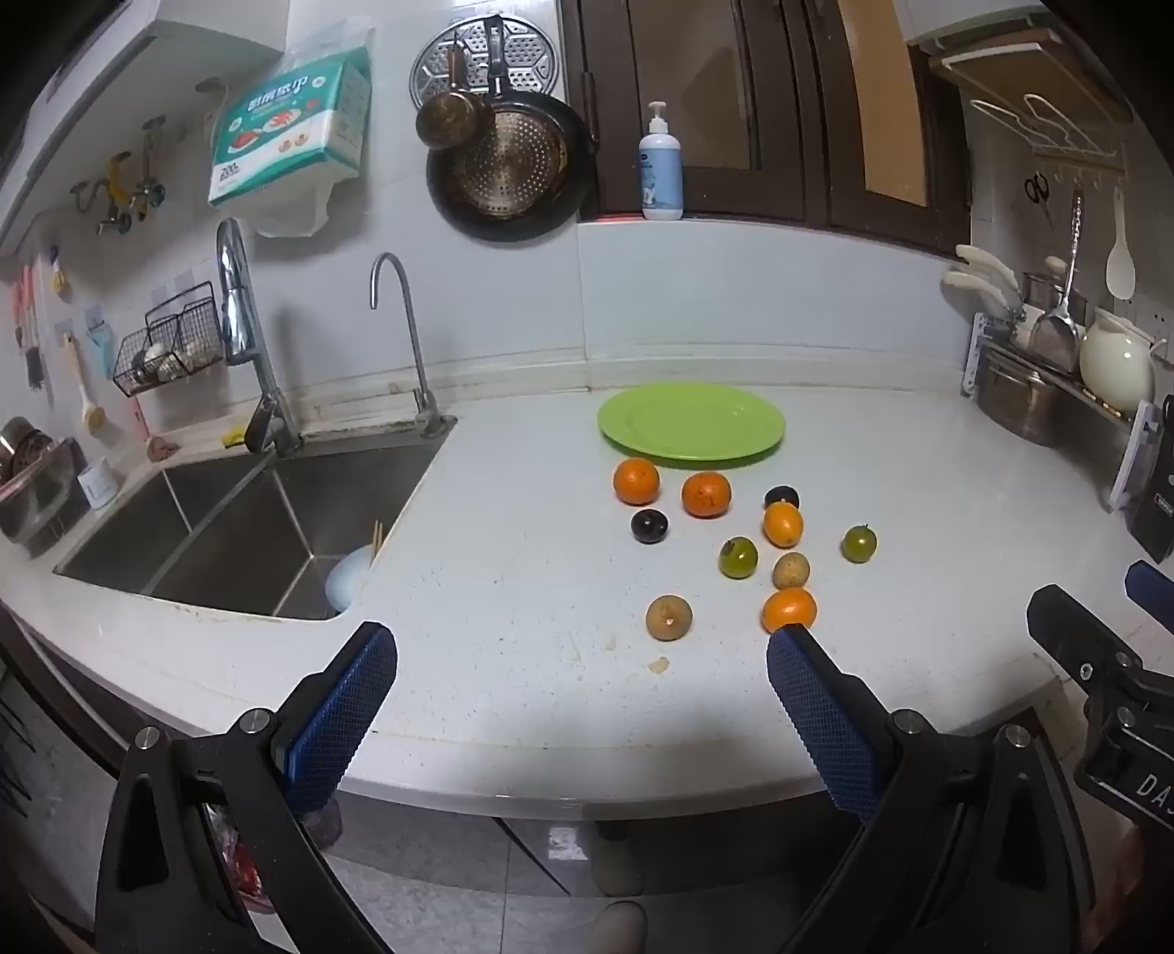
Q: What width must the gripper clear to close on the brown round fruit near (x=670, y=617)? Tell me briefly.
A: About 2.8cm, judging by the image.
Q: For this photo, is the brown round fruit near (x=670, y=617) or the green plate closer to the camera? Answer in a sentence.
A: The brown round fruit is closer.
